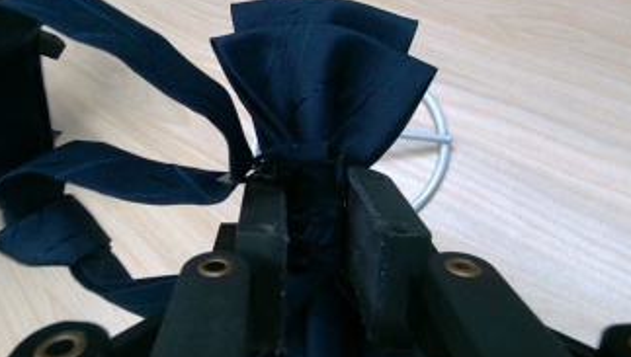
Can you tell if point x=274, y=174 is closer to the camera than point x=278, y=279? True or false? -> false
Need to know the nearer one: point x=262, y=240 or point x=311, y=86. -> point x=262, y=240
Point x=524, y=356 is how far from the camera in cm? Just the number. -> 5
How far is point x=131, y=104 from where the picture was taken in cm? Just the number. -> 38
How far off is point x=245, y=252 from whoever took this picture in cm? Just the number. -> 8
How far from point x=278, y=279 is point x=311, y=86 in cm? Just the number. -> 5
